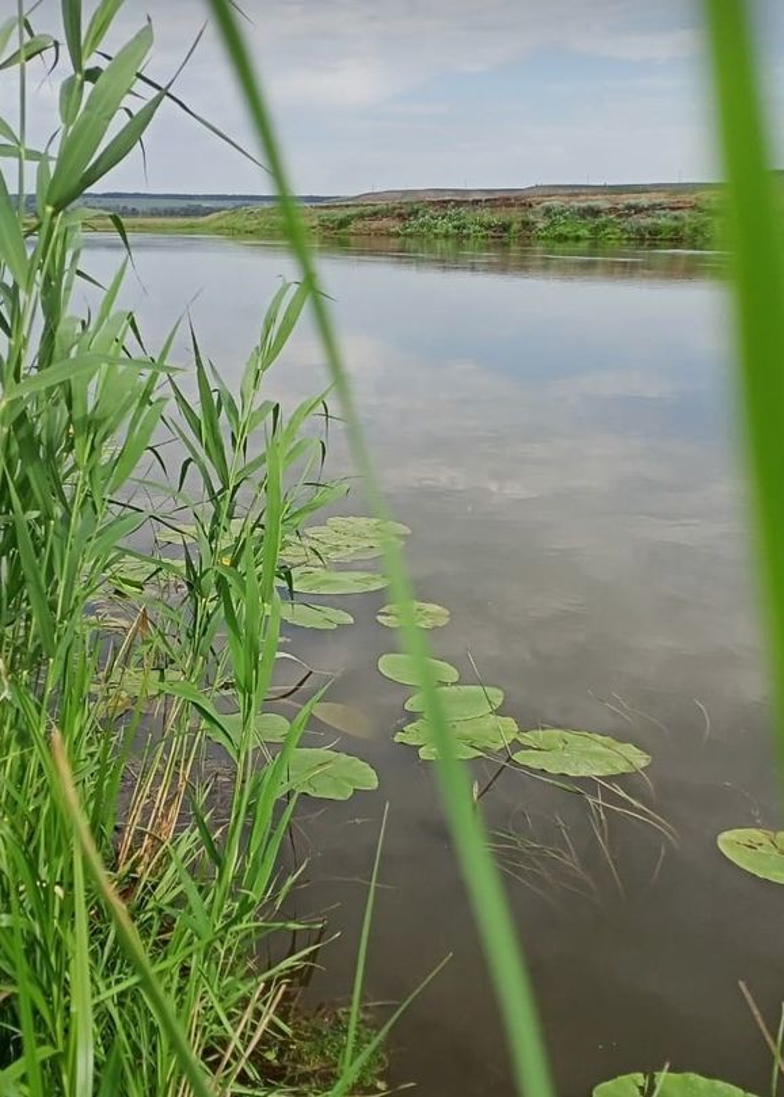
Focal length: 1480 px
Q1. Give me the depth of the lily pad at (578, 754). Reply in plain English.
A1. Judging by eye, the lily pad at (578, 754) is 2.92 m from the camera.

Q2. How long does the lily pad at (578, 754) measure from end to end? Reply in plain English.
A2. The actual length of the lily pad at (578, 754) is close to 0.26 m.

